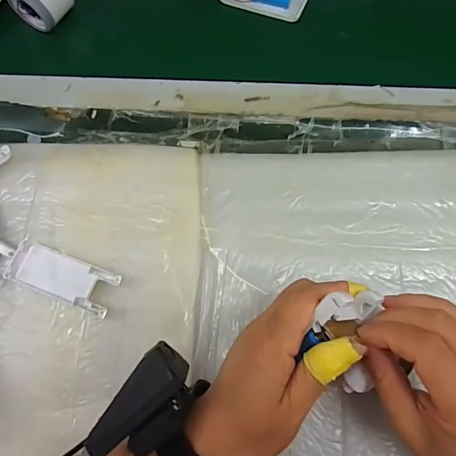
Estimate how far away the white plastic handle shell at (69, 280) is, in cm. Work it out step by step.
Endpoints: (5, 270), (107, 313)
Actual span ≈ 10.1 cm
Span in the image = √((107 - 5)² + (313 - 270)²) = 111 px
Focal length ≈ 390 px
Distance from the camera = focal length × actual span / span in the image = 390 × 10.1 / 111 = 35.5 cm
